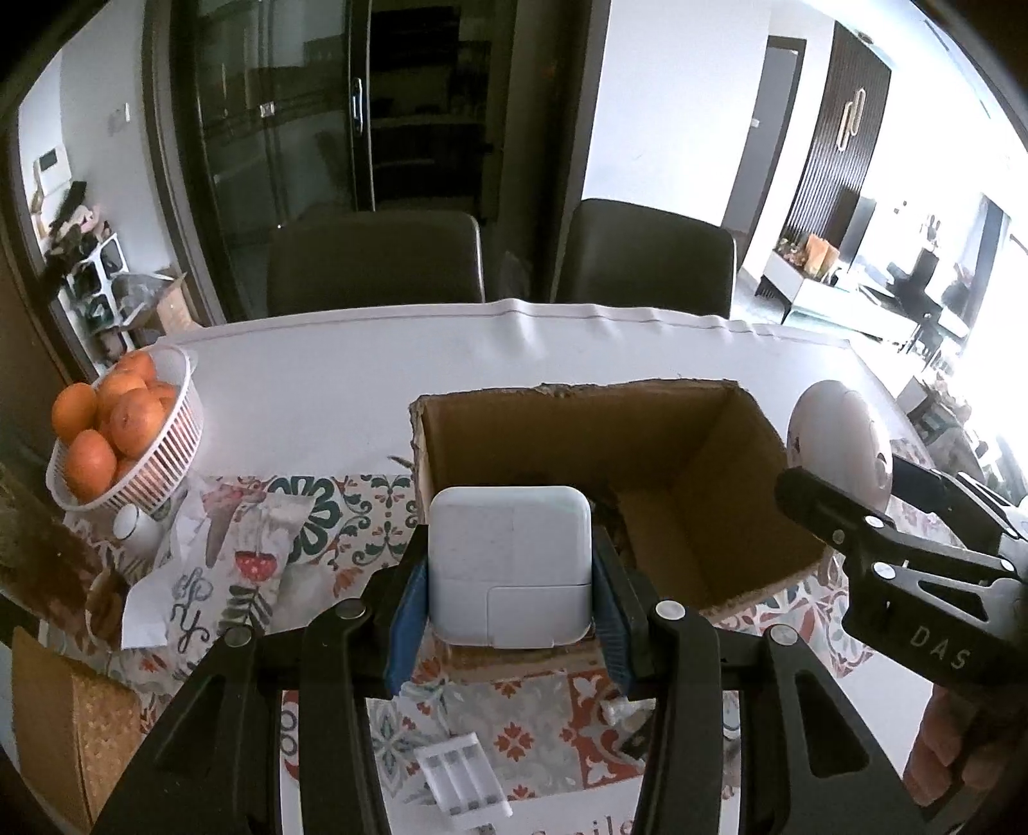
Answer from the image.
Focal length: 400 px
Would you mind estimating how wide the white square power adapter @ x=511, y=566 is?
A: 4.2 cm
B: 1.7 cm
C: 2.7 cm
A
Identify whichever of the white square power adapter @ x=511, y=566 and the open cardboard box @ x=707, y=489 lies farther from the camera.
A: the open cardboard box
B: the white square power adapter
A
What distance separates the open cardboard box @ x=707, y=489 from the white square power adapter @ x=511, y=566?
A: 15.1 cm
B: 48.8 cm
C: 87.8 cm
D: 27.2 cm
D
